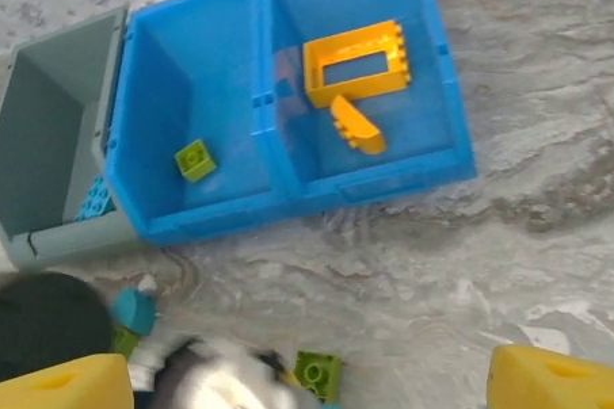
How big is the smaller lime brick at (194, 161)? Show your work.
True size ~ 3.7 cm
Edges: (186, 147), (203, 177)
Size in pixels = sqrt((203 - 186)**2 + (177 - 147)**2) = 34 px
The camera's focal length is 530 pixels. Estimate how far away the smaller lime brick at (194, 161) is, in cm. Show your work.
Distance = focal length * true size / size in pixels = 530 * 3.7 / 34 = 57.7 cm
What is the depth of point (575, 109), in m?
0.457
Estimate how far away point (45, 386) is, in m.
0.078
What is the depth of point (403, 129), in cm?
50.4
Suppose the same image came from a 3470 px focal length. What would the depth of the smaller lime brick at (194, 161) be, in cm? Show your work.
Distance = focal length * true size / size in pixels = 3470 * 3.7 / 34 = 377.6 cm
